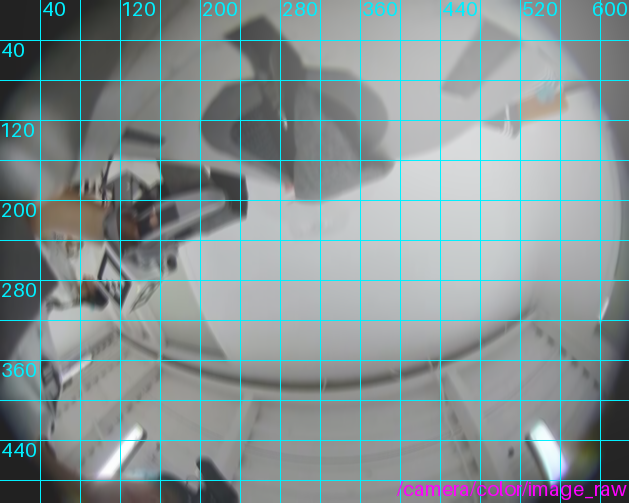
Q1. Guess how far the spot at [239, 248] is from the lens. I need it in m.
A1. 0.89

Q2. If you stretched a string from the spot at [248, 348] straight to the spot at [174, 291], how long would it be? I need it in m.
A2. 0.99

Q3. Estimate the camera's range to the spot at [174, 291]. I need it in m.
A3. 1.24

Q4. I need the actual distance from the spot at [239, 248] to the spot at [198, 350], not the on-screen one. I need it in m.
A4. 1.72

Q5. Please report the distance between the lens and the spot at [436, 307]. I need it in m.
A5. 0.86

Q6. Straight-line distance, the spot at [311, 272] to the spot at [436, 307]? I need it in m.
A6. 0.99

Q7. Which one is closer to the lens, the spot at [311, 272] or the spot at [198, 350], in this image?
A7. spot at [311, 272]

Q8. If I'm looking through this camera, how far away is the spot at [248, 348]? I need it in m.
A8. 1.13

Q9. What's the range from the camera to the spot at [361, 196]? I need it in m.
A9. 0.74

